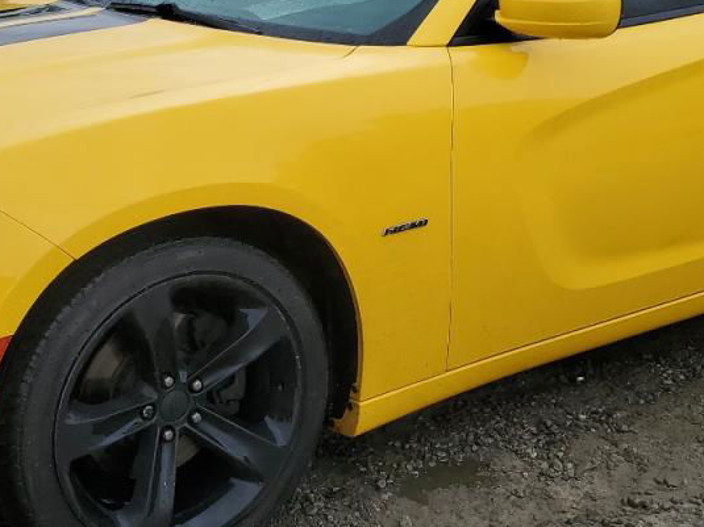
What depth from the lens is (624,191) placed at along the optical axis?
3.18 m

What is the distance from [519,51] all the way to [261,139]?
2.44 ft

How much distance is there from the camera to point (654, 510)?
3092mm

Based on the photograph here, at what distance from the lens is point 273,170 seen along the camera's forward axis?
102 inches

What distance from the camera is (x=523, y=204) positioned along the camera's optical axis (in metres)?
3.00

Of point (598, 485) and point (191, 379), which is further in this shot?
point (598, 485)

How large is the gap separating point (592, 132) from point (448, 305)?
1.87 ft

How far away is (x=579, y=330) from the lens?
3260mm

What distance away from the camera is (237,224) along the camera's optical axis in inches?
104

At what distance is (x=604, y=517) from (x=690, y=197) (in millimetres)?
871

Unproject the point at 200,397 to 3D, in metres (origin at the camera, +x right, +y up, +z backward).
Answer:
(-0.32, -0.28, -2.65)

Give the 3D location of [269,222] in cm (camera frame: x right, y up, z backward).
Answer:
(-18, 9, -267)

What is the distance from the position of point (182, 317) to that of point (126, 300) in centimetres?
22

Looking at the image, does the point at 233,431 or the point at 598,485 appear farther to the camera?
the point at 598,485

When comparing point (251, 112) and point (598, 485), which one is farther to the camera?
point (598, 485)

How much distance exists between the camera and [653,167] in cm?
322

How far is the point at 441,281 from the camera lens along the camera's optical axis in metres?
2.91

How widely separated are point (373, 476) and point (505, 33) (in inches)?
44.9

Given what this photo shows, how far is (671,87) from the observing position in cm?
322

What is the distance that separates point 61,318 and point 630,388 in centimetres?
194

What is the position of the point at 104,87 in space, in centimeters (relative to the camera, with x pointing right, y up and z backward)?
(-51, 37, -260)
